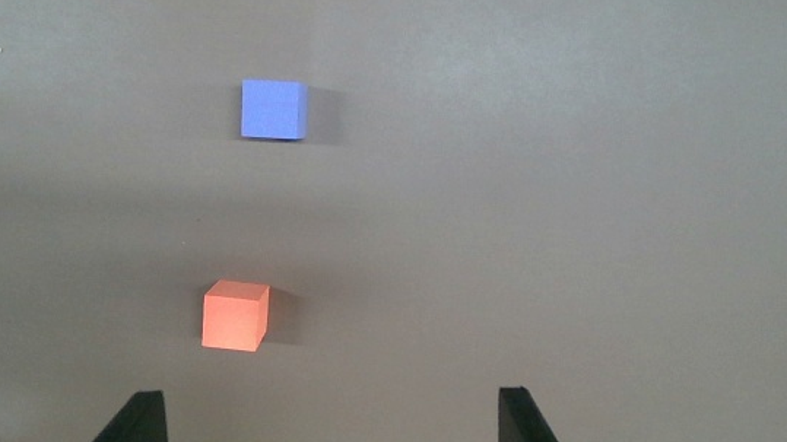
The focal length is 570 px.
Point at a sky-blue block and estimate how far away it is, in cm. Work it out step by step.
Pixel: (273, 104)
Endpoints: (243, 108), (306, 111)
Span in the image = sqrt((306 - 243)^2 + (111 - 108)^2) = 63 px
True span: about 6.6 cm
Depth = focal length * true span / span in the image = 570 * 6.6 / 63 = 59.7 cm
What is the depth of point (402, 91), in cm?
64.3
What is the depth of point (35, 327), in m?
0.709
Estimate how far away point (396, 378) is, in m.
0.693
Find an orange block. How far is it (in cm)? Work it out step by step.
Pixel: (235, 304)
Endpoints: (231, 349), (238, 282)
Span in the image = sqrt((238 - 231)^2 + (349 - 282)^2) = 67 px
True span: about 7.6 cm
Depth = focal length * true span / span in the image = 570 * 7.6 / 67 = 64.7 cm
